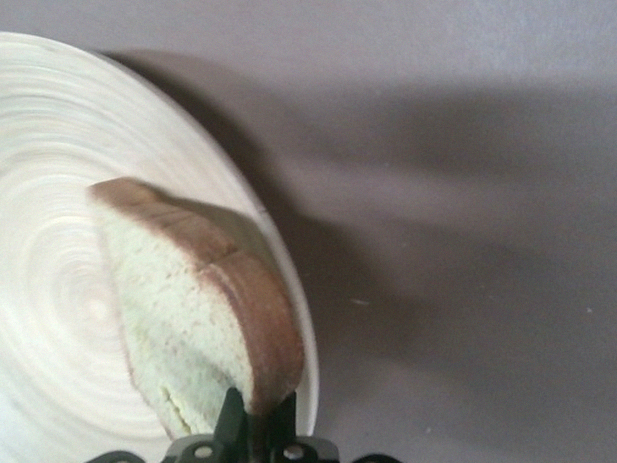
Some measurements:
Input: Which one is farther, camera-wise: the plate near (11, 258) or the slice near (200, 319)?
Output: the plate
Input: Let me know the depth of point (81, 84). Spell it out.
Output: twenty-one centimetres
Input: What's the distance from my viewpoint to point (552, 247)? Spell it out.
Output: twenty centimetres
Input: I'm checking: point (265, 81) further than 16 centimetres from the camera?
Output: yep
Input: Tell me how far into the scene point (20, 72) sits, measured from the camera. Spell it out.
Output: twenty-two centimetres
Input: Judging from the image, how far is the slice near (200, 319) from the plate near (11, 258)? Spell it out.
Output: twenty-one centimetres
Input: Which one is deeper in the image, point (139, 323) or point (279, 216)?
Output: point (279, 216)
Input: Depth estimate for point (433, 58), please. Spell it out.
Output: nineteen centimetres
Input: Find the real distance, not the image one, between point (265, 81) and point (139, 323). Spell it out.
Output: twelve centimetres
